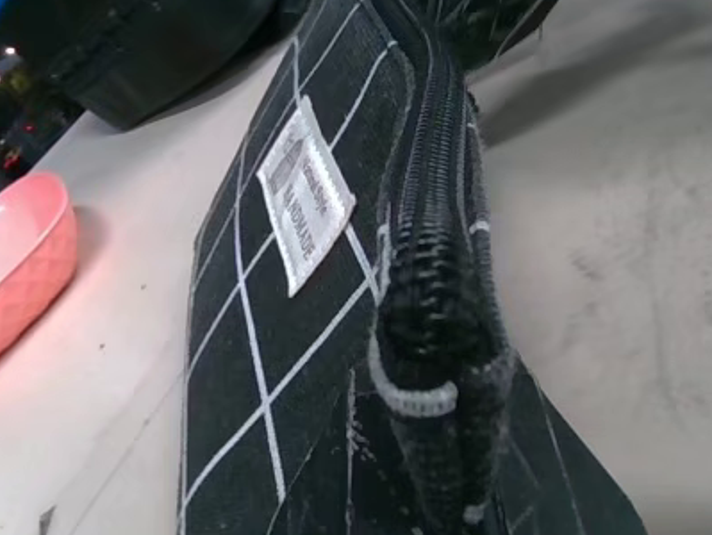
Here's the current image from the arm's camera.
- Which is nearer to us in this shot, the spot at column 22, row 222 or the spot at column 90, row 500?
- the spot at column 90, row 500
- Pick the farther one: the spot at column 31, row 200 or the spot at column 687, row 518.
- the spot at column 31, row 200
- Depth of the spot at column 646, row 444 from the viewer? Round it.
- 0.12 meters
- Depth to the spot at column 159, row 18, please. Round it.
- 0.40 meters
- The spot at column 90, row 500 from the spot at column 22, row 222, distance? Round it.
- 0.25 meters
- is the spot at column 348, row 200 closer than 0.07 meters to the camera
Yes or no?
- no
